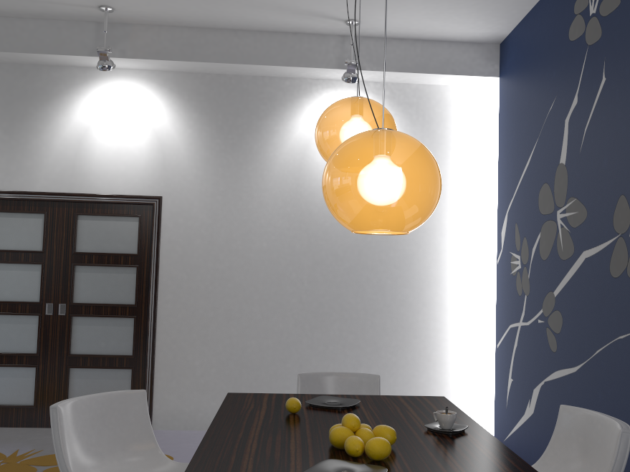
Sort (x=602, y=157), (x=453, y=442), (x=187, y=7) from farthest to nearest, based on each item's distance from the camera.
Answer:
(x=187, y=7)
(x=602, y=157)
(x=453, y=442)

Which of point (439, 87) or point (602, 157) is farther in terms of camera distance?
point (439, 87)

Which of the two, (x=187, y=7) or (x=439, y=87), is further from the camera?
(x=439, y=87)

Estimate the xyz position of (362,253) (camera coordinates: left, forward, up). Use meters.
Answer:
(-0.43, 5.77, -0.16)

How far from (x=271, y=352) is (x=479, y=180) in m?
2.47

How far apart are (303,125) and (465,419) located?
11.9 feet

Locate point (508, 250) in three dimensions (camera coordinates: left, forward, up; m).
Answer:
(-1.60, 5.21, -0.12)

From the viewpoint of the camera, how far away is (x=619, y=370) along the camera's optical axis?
11.1 ft

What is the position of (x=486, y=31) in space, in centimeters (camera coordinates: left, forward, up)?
(-145, 534, 173)

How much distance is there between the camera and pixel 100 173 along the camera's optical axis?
5728 millimetres

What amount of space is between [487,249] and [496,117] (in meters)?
1.24

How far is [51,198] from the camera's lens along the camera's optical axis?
18.7ft

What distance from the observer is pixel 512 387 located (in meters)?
5.01

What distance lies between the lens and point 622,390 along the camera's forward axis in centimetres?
333

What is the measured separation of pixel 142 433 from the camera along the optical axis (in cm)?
312

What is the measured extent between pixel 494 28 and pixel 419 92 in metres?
0.89

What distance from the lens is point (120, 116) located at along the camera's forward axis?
577 centimetres

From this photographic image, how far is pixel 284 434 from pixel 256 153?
3.70 metres

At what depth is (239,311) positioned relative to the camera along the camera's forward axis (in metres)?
5.70

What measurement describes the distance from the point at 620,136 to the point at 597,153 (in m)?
0.27

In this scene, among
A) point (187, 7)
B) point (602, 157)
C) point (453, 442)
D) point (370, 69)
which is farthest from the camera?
point (370, 69)

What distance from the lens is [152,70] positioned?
5801 millimetres

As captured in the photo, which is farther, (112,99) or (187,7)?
(112,99)
